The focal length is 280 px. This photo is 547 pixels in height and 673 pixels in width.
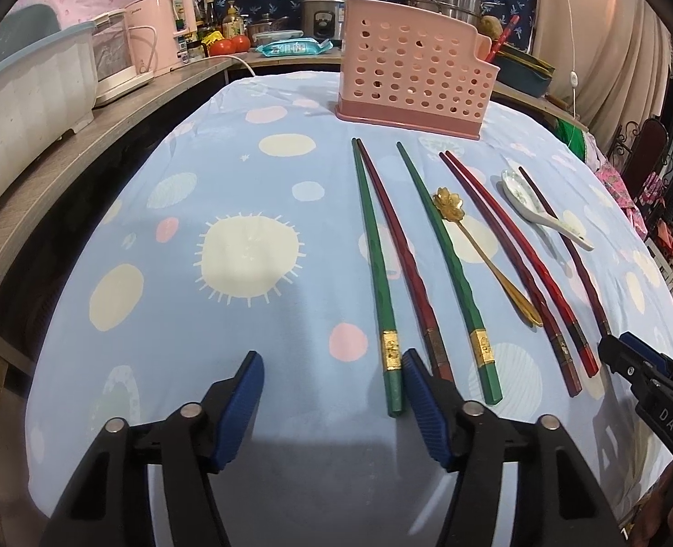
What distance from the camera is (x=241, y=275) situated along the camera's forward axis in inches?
5.86

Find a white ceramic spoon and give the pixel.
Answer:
[539,208]

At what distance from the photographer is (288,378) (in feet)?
0.383

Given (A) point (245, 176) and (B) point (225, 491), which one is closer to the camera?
(B) point (225, 491)

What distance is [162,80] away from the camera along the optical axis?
39.1 cm

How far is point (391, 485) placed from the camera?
8.9 cm

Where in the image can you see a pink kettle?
(161,30)

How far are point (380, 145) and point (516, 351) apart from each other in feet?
0.702

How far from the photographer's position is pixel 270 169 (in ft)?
0.705

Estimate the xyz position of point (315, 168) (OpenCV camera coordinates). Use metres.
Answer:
(-0.017, -0.086, 0.218)

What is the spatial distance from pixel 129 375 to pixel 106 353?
0.024 meters

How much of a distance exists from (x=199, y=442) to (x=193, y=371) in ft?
0.197

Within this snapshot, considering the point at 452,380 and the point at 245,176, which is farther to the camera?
the point at 245,176

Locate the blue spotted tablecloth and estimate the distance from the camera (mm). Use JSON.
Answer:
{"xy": [248, 254], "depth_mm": 158}

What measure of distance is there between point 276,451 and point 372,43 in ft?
1.093

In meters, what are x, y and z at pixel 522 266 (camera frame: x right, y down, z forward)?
(0.128, -0.006, 0.163)

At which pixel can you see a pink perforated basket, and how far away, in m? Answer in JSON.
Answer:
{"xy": [414, 71], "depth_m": 0.233}

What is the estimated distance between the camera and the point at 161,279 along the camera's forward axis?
0.473 ft

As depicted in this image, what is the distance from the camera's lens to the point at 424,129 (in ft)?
0.934

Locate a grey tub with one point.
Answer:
[24, 98]

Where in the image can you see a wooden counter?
(79, 139)

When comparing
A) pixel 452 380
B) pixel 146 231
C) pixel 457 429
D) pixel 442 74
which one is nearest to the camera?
pixel 457 429

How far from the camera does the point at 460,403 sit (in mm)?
78
